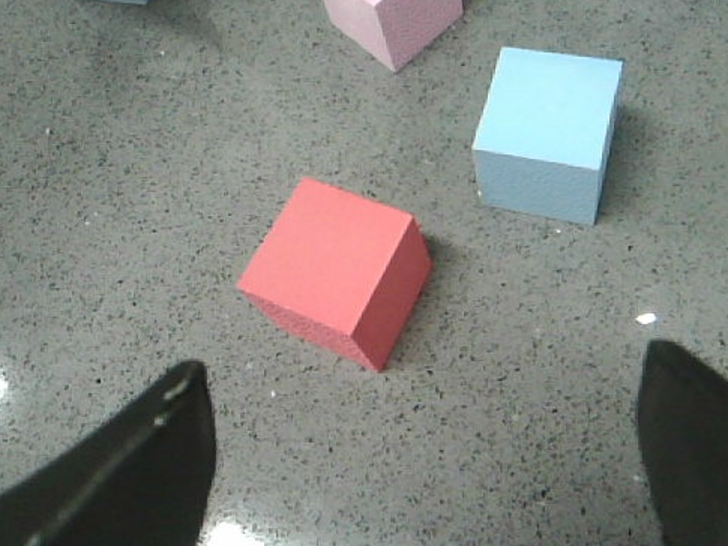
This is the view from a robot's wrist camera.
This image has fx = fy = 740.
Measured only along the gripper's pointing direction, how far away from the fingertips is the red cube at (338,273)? about 0.196 m
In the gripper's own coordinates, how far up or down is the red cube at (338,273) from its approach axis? down 0.072 m
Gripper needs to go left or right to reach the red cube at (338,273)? left
